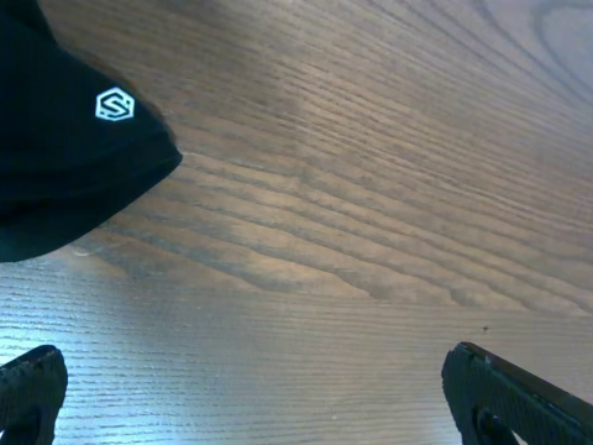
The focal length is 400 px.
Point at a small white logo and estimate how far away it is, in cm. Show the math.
Position in the image: (114, 100)
Endpoints: (114, 88), (114, 120)
Span in pixels = 120 - 88 = 32 px
Real span ~ 1.6 cm
Depth = focal length * real span / span in pixels = 400 * 1.6 / 32 = 20.0 cm
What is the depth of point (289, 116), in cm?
24.3
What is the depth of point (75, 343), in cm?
19.9
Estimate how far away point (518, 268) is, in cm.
34.3
